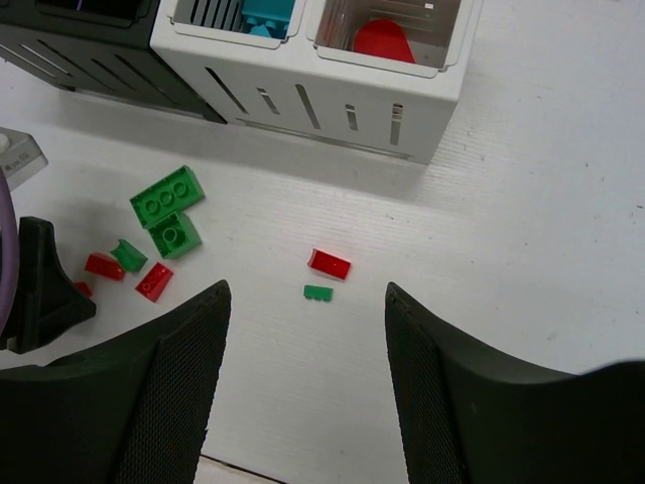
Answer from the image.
* **the small green lego located at x=319, y=292 distance to camera (centimetres):** 34
* **3D distance between the small green lego located at x=319, y=292 and the red lego located at x=330, y=264 (centimetres):** 3
* **the red lego located at x=330, y=264 depth estimate (centimetres):** 34
